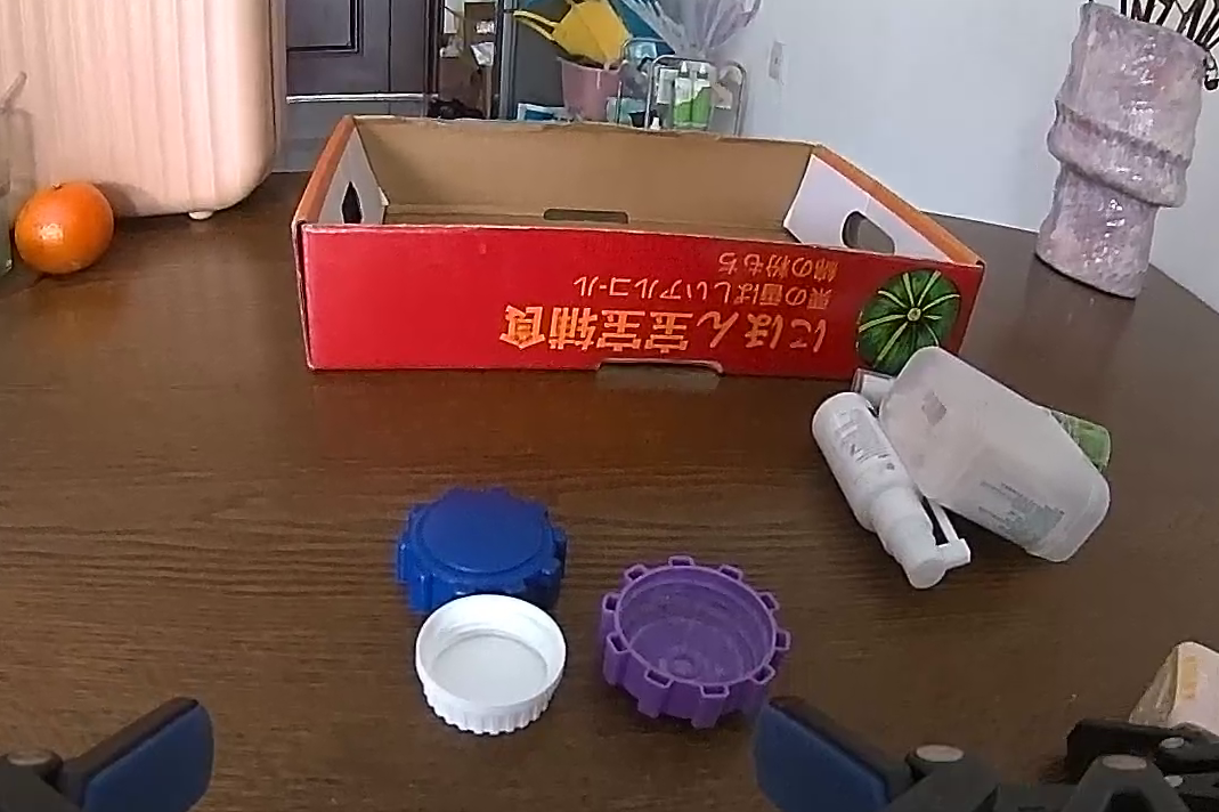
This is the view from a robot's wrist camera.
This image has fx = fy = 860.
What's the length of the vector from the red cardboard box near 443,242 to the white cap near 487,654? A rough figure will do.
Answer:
7 inches
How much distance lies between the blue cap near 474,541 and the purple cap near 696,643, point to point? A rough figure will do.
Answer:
3 inches
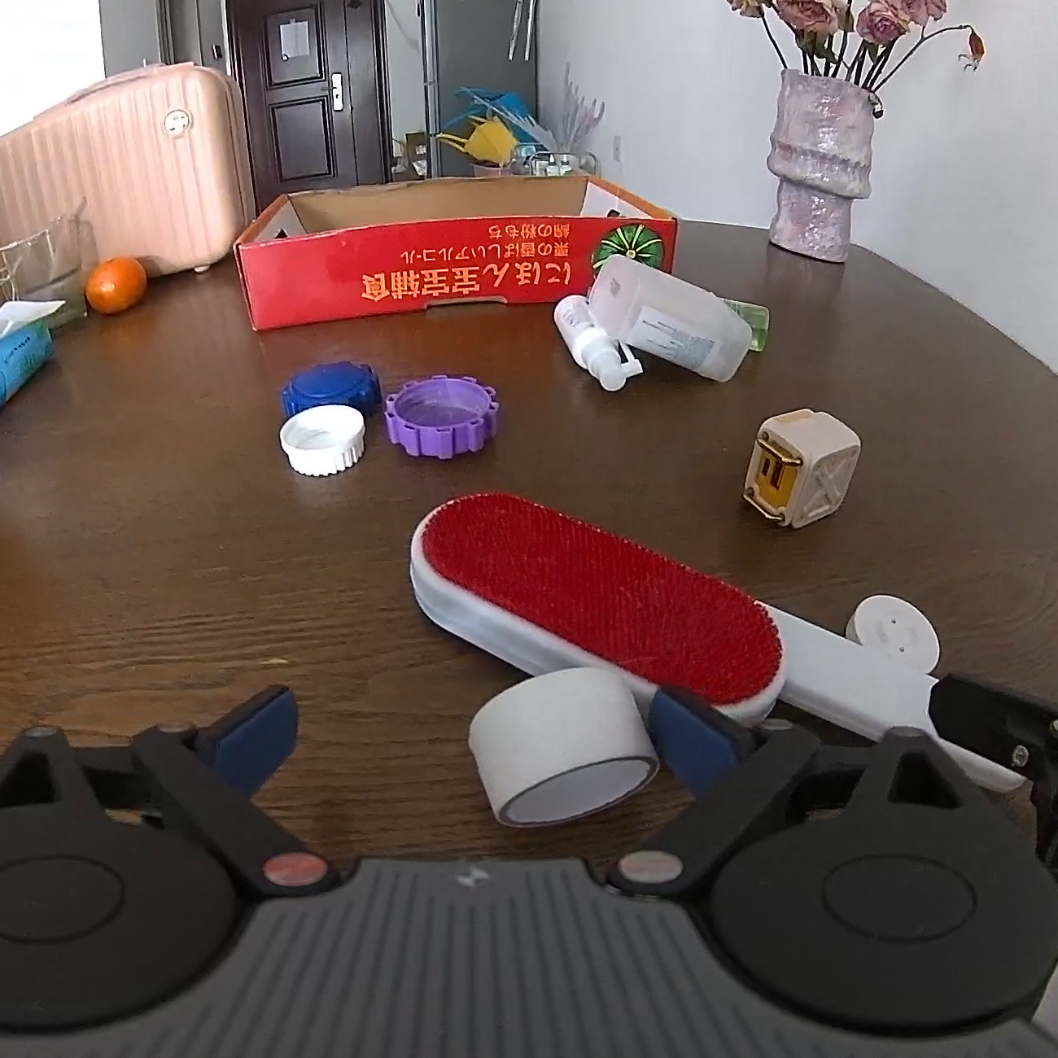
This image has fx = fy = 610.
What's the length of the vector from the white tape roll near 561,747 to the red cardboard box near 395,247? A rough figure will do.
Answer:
15 inches
